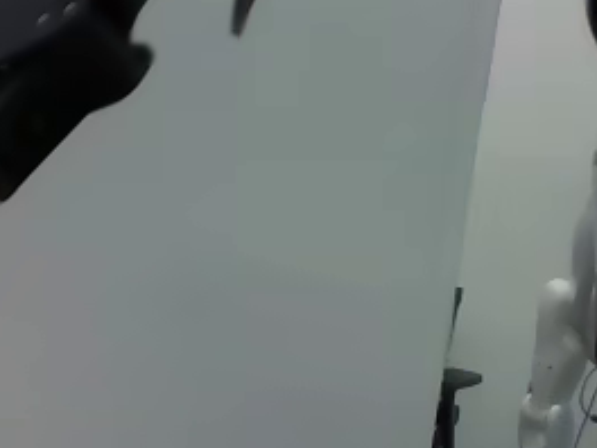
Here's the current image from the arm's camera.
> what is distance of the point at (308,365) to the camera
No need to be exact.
85 cm
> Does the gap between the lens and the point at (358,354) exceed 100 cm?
no
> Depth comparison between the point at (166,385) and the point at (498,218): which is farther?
the point at (498,218)
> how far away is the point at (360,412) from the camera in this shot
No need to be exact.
85 cm
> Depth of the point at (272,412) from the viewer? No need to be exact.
85 cm
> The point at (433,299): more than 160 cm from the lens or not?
no
